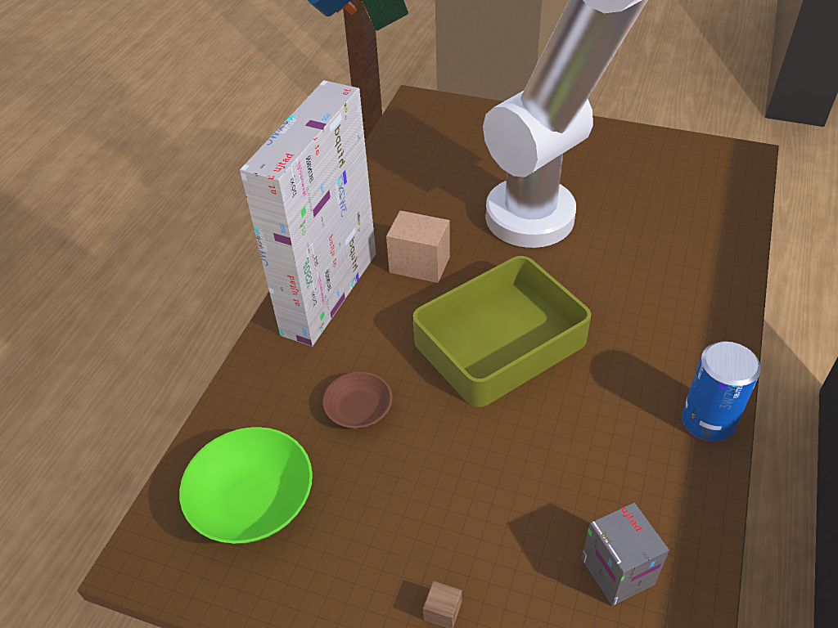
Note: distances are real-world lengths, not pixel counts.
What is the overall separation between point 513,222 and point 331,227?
1.012ft

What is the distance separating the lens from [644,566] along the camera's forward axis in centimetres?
83.4

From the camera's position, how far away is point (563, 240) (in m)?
1.270

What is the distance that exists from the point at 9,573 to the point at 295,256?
3.386 feet

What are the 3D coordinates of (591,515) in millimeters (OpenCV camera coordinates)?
(200, 235, 953)

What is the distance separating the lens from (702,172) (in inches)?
54.00

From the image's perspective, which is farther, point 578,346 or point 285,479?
point 578,346

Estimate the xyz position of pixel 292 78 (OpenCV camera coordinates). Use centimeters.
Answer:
(-42.5, -79.4, 275.3)

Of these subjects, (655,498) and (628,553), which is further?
(655,498)

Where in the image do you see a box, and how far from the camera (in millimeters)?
(418, 246), 1174 millimeters

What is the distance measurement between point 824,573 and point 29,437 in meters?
1.630

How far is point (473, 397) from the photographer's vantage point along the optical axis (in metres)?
1.051

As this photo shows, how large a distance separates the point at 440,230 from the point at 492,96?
44.37 inches

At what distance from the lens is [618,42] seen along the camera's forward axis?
0.986 metres

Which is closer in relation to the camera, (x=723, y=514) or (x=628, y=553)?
(x=628, y=553)

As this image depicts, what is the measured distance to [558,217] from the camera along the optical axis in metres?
1.254

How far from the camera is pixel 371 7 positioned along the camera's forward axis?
131.1 centimetres

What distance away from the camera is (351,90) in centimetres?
104.3
